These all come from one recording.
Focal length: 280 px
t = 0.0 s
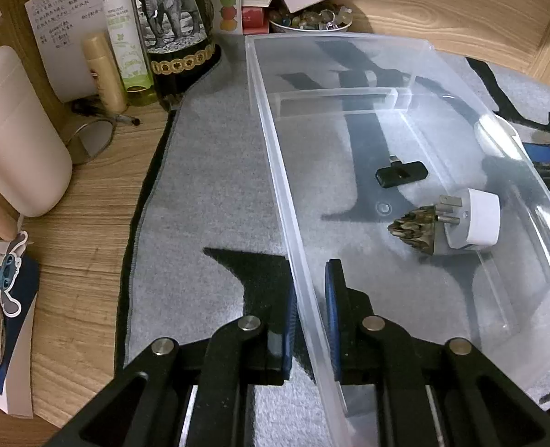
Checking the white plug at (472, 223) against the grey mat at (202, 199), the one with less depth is the white plug.
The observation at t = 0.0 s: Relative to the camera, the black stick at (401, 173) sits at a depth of 19.9 centimeters.
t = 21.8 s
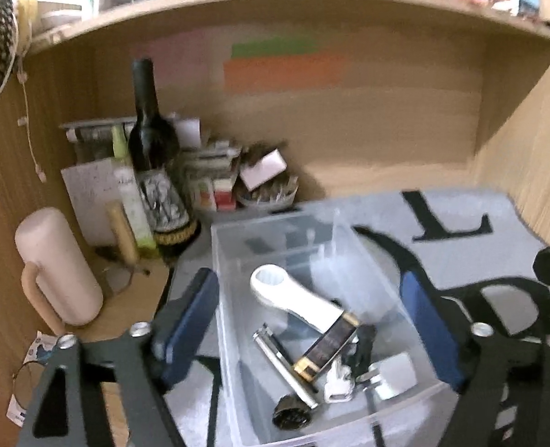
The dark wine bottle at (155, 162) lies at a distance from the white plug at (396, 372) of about 34.4 centimeters.
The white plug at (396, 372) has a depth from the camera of 20.5 centimeters.
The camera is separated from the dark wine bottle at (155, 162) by 32.3 centimeters.
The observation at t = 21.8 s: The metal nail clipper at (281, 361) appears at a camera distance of 25.2 centimeters.
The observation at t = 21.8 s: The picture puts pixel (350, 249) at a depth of 32.3 centimeters.
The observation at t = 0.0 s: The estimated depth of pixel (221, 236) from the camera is 18.6 centimeters.
